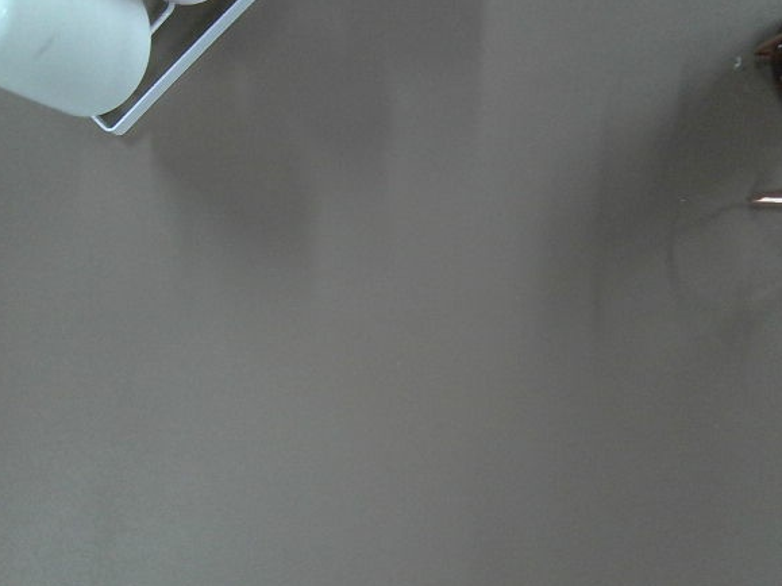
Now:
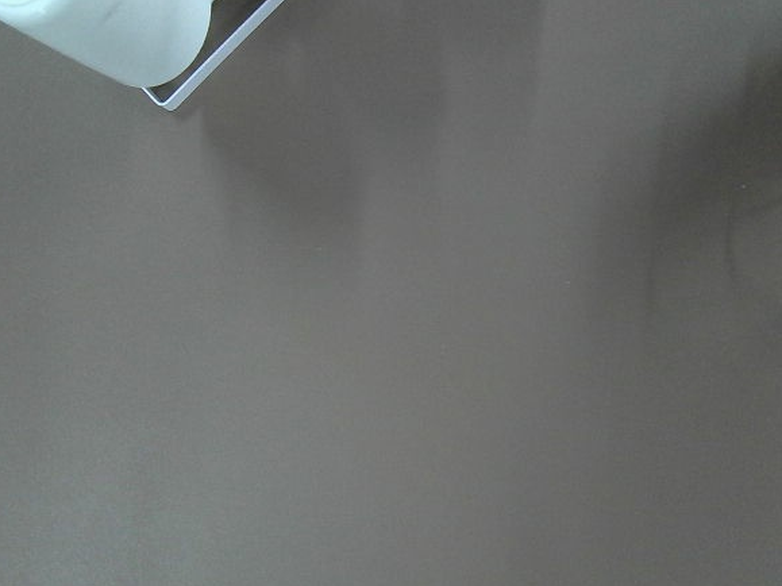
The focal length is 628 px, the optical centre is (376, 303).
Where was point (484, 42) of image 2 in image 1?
[426, 65]
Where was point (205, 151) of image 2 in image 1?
[155, 177]
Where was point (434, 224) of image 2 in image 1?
[383, 244]
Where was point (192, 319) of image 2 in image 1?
[146, 343]
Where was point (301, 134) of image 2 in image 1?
[250, 158]
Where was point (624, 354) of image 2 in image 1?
[572, 366]
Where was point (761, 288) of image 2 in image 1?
[701, 298]
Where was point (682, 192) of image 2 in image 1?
[623, 207]
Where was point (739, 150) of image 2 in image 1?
[676, 165]
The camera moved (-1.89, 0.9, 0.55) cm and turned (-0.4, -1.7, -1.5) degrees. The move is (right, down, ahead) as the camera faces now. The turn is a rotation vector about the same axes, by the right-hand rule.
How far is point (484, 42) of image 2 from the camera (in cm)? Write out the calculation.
Match in image 1: (426, 65)
Lens distortion: small
Without the rotation = (426, 65) rotated by (0.4, 1.7, 1.5) degrees = (451, 61)
Disparity in x = 451 - 484 = -33 px
Pixels from centre = 451 - 376 = 75 px
Depth = (focal length * move right - pixels from centre * move ahead) / disparity = (628 * (-1.89) - 75 * 0.55) / (-33) = (-1186.92 - 41.25) / (-33) = -1228.17 / (-33) = 37.2 cm
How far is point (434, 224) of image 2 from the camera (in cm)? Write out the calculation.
Match in image 1: (383, 244)
Lens distortion: small
Without the rotation = (383, 244) rotated by (0.4, 1.7, 1.5) degrees = (403, 240)
Disparity in x = 403 - 434 = -31 px
Pixels from centre = 403 - 376 = 27 px
Depth = (focal length * move right - pixels from centre * move ahead) / disparity = (628 * (-1.89) - 27 * 0.55) / (-31) = (-1186.92 - 14.85) / (-31) = -1201.77 / (-31) = 38.8 cm
